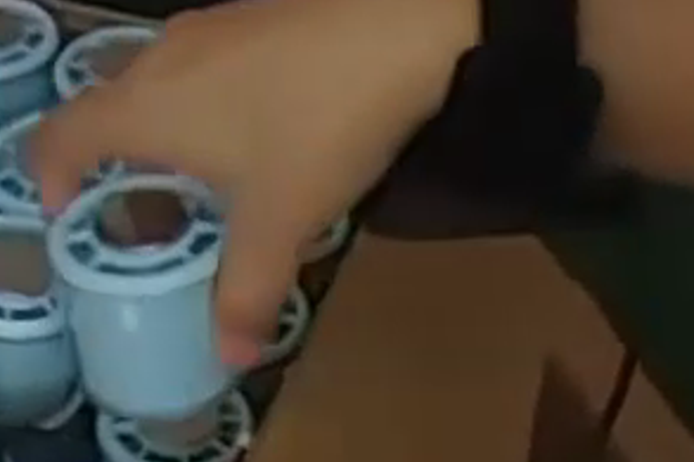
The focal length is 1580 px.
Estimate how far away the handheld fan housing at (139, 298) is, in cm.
49.0
